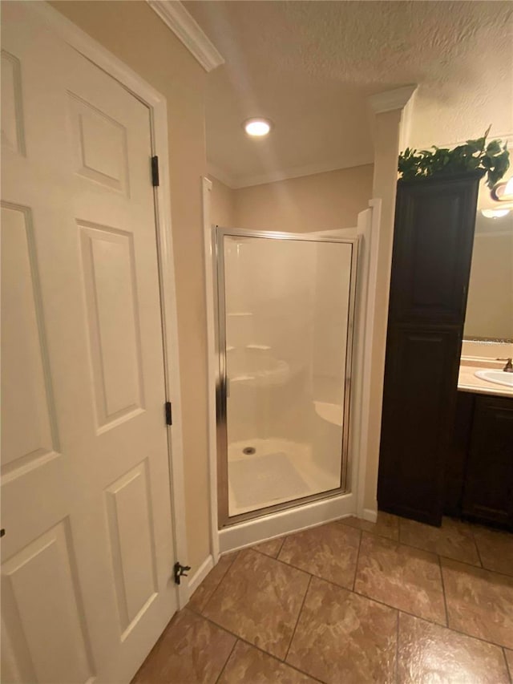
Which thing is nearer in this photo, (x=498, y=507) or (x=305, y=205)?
(x=498, y=507)

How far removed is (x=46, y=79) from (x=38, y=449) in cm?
90

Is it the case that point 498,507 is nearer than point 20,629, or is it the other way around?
point 20,629

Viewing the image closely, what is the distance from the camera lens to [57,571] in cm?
76

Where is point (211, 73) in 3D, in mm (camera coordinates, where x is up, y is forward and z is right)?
(1250, 1317, -211)

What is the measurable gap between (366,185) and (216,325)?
163 cm

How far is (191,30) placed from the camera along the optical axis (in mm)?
1077

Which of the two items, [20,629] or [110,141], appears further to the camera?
[110,141]

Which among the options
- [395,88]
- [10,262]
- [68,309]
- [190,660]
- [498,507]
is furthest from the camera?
[498,507]

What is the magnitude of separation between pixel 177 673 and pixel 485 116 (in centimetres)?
307

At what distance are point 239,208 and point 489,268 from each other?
2059 millimetres

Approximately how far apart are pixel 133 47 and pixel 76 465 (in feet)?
4.30

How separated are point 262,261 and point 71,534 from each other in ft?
5.74

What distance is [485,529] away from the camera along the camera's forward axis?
1.75 m

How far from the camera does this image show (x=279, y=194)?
2443mm

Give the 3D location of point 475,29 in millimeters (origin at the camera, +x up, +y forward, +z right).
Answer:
(1217, 1102, 854)

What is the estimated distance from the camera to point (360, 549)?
163 centimetres

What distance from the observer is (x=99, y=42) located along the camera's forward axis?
81 cm

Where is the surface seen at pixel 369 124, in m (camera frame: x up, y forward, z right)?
(1.30, 1.70, 0.68)

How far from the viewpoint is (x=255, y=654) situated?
1144 mm

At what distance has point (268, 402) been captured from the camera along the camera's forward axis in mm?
2350

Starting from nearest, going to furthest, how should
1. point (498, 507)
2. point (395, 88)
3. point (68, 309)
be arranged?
point (68, 309), point (395, 88), point (498, 507)

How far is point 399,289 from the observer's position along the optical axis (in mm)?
1667
